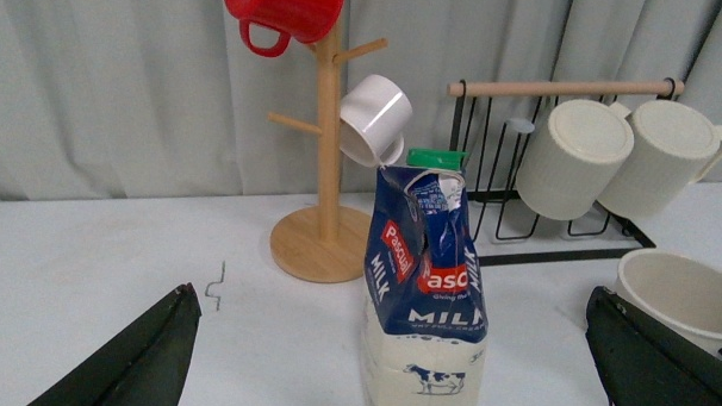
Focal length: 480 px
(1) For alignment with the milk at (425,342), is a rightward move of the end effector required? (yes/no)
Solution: yes
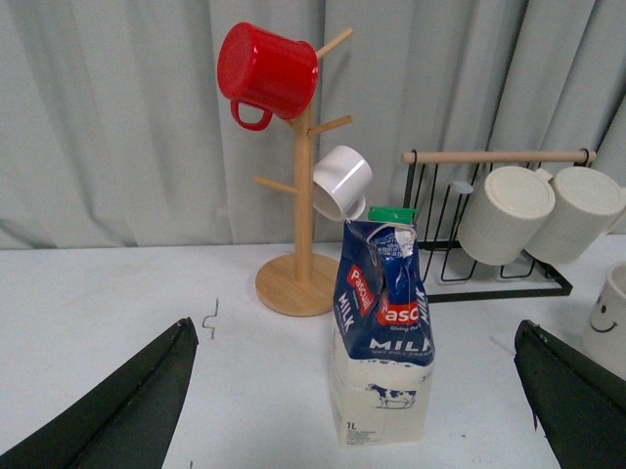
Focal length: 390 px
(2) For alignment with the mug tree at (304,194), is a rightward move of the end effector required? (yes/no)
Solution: no
